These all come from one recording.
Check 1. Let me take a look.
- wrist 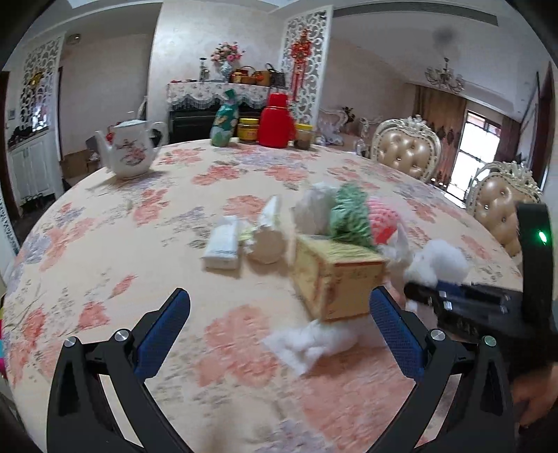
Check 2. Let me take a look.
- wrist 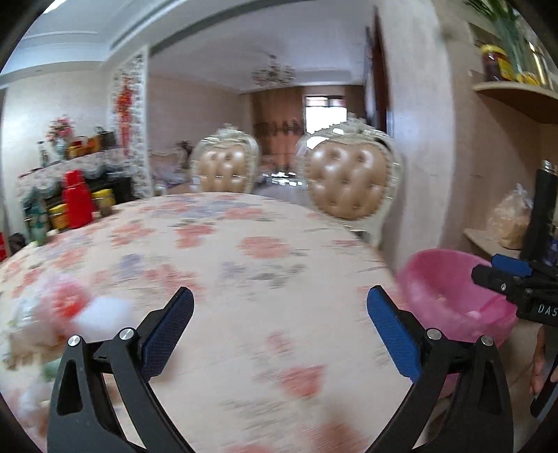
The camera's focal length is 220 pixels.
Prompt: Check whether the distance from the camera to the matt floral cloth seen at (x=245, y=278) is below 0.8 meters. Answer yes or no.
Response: yes

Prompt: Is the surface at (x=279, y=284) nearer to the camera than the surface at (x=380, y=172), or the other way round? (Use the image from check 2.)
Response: The closer one is the surface at (x=279, y=284).

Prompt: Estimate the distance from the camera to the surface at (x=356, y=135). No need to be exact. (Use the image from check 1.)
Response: The depth is 3.7 meters.

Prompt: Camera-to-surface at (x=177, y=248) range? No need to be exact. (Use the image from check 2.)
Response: It's about 0.4 meters away.

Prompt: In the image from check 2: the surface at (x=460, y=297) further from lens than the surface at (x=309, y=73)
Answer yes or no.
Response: no

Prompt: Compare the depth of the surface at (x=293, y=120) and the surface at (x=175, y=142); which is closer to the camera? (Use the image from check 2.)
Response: The surface at (x=175, y=142) is closest.

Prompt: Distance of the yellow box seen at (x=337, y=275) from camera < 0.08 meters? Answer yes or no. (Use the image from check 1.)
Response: no

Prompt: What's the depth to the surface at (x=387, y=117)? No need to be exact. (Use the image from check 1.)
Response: About 4.2 meters.

